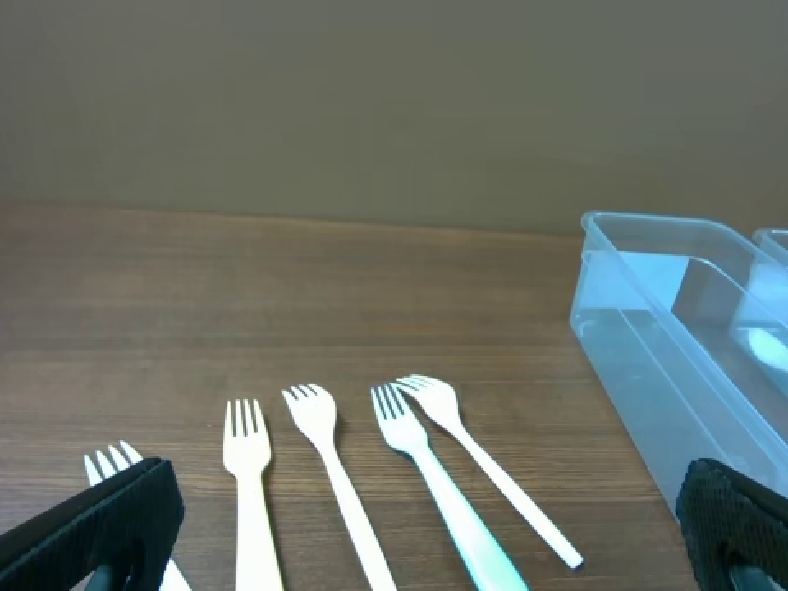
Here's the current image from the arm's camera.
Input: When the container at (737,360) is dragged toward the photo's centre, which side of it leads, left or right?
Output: left
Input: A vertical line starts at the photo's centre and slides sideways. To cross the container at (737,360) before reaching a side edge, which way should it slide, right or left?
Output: right
